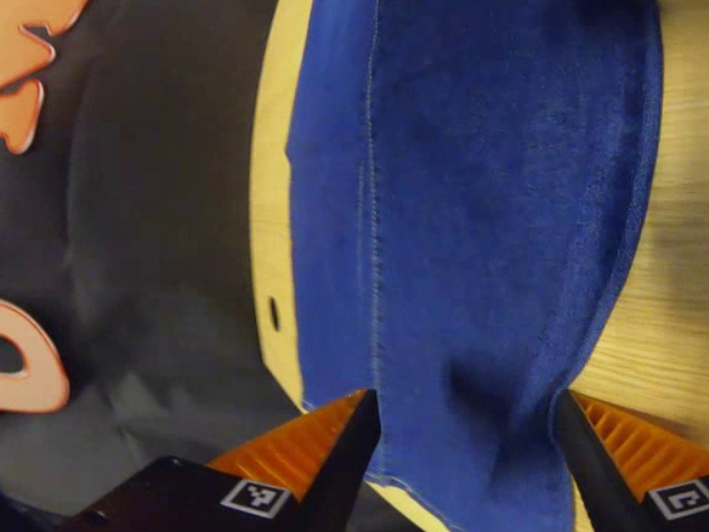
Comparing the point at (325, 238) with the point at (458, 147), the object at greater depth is the point at (325, 238).
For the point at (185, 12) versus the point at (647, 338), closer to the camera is the point at (647, 338).
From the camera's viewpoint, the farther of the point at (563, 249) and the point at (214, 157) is the point at (214, 157).
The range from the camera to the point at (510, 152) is 15 cm.
